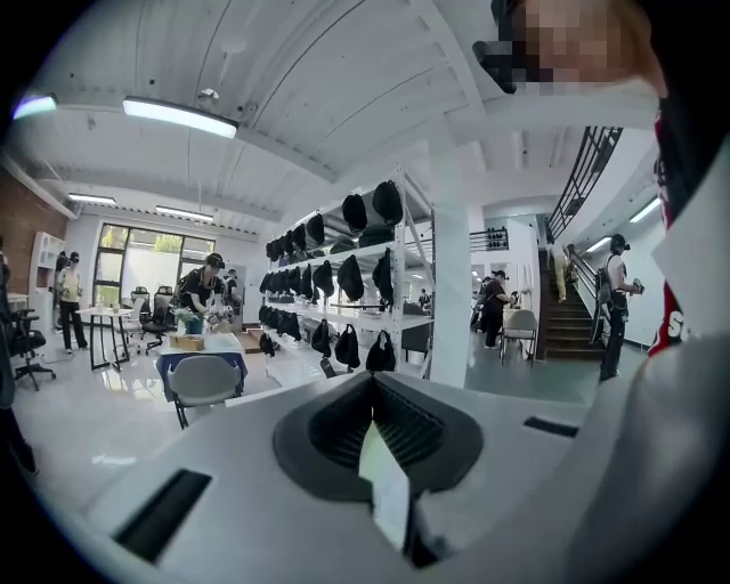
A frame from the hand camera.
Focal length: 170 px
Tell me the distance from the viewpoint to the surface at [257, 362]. 95.6 inches, roughly.
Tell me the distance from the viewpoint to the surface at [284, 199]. 109.5 inches, roughly.
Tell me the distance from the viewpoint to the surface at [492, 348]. 101.3 inches, roughly.
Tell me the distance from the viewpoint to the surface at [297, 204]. 111.3 inches, roughly.
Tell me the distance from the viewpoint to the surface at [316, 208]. 101.7 inches, roughly.
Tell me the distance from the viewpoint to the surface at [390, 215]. 33.0 inches, roughly.
